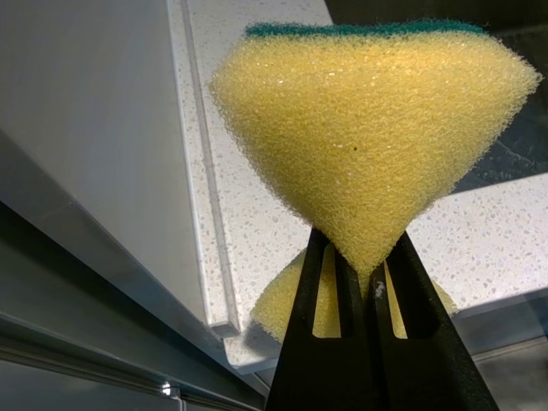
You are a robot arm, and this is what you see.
> whats closer to the camera the spot at pixel (56,123) or the spot at pixel (167,27)
Between the spot at pixel (56,123) and the spot at pixel (167,27), the one more in the foreground is the spot at pixel (56,123).
> whats closer to the camera the spot at pixel (2,383) or the spot at pixel (173,382)
Between the spot at pixel (2,383) and the spot at pixel (173,382), the one more in the foreground is the spot at pixel (2,383).
> whats closer to the camera the spot at pixel (235,161) or the spot at pixel (42,160)
Between the spot at pixel (235,161) and the spot at pixel (42,160), the one more in the foreground is the spot at pixel (42,160).
> How far does the camera sit from the spot at pixel (165,244), in mm?
Measured from the camera, the spot at pixel (165,244) is 242 mm away.
